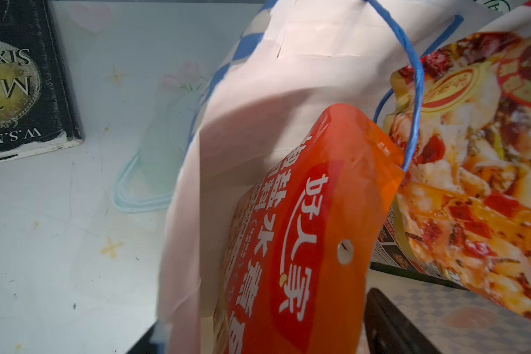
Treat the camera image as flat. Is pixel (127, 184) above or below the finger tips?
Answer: above
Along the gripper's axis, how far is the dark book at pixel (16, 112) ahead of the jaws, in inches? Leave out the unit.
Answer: 7.6
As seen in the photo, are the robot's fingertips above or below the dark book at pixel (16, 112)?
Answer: below
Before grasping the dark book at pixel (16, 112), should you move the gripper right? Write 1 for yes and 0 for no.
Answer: 0
